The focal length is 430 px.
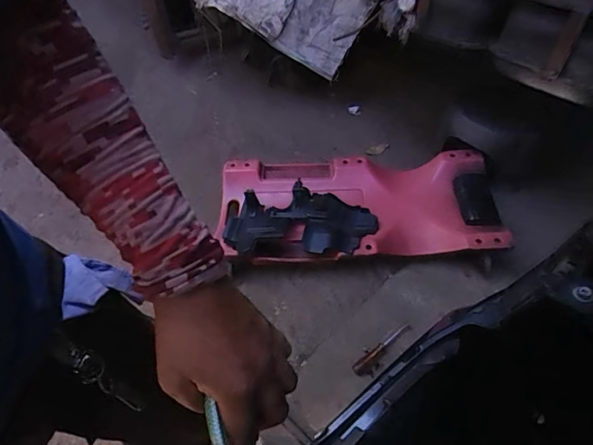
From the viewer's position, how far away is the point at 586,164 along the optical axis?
129.0 centimetres

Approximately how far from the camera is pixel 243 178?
1577mm

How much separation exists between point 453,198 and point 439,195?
0.156ft

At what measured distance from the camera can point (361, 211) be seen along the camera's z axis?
4.625 feet

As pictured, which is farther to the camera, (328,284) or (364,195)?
(364,195)

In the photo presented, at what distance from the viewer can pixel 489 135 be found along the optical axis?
4.902 feet

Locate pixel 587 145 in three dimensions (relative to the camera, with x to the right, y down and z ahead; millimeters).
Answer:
(867, -230, 1271)

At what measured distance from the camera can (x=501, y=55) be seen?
1.299 meters

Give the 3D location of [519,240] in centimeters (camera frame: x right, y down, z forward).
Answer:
(64.3, 5.2, 123.4)

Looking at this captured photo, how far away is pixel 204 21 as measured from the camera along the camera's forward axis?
215.4 centimetres

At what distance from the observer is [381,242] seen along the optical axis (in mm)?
1381

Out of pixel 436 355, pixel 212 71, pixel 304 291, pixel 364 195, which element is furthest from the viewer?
pixel 212 71

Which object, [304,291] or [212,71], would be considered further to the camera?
[212,71]

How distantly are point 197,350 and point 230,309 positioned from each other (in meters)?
0.037

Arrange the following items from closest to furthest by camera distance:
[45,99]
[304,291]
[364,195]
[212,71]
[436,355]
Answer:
[45,99], [436,355], [304,291], [364,195], [212,71]

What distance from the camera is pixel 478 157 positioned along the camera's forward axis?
1.494 meters

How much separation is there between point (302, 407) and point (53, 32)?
1.071 m

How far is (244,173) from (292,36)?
65.5 cm

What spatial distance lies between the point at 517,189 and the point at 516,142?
157mm

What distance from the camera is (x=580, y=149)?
1.286 metres

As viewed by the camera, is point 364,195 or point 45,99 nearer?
point 45,99

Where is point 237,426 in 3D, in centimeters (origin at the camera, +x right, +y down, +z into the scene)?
(-4.2, 14.4, 30.2)

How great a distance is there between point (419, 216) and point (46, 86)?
124.9 cm
